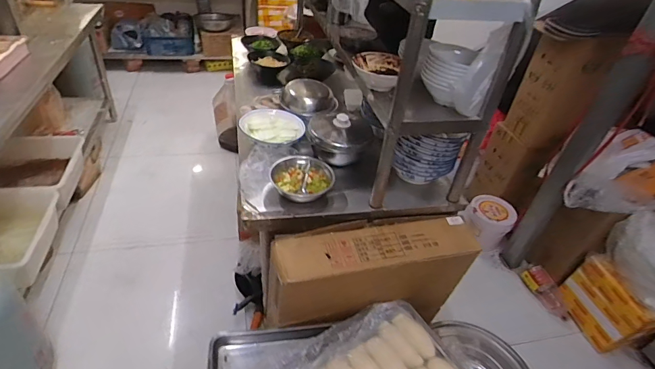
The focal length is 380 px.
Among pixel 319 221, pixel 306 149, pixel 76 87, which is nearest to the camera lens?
pixel 319 221

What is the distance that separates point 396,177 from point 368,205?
142 mm

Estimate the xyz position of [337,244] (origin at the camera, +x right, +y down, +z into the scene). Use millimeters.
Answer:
(27, 170, 1068)

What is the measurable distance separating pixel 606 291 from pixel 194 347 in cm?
169.2

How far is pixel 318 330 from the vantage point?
45.24 inches

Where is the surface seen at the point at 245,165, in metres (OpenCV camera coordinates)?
(-0.258, -0.060, 1.196)

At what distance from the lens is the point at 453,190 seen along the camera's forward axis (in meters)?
1.142

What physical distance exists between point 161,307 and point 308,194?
1.068 meters

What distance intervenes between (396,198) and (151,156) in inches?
81.98

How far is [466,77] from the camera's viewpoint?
2.914ft

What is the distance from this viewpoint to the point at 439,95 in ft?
3.392

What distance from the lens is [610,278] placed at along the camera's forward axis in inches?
60.97

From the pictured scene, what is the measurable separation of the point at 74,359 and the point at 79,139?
3.591ft

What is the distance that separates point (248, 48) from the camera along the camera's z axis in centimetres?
185.4

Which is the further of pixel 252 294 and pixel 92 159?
pixel 92 159

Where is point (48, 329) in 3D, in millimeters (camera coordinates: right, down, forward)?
(-1116, 579, 1521)

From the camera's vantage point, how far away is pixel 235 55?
197.4 centimetres

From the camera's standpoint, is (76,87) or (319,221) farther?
(76,87)

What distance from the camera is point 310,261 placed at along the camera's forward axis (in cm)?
102.4

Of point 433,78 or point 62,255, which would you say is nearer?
point 433,78

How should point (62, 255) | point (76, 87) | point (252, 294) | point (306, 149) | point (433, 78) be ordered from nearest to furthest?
point (433, 78) → point (306, 149) → point (252, 294) → point (62, 255) → point (76, 87)

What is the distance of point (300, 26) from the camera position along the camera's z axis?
7.128ft

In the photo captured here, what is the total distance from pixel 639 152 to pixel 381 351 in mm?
1622
